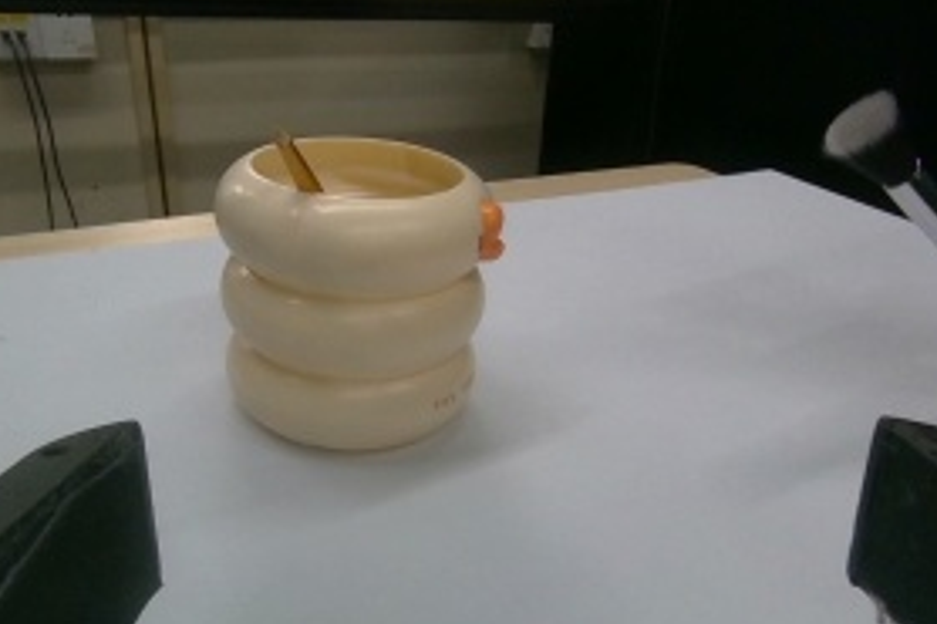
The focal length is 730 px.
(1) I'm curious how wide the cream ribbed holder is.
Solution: Roughly 9.5cm
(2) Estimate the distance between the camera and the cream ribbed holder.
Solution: Roughly 23.9cm
